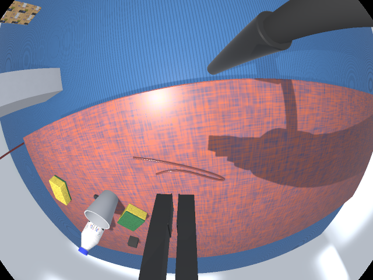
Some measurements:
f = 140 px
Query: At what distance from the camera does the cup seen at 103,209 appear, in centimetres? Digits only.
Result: 27.5
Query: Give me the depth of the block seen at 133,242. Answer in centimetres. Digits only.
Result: 42.7
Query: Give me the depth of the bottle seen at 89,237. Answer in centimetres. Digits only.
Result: 25.6
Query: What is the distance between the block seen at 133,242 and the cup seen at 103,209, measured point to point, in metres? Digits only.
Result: 0.283
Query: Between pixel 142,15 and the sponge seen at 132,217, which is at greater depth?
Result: pixel 142,15
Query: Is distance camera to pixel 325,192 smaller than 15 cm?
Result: Nope
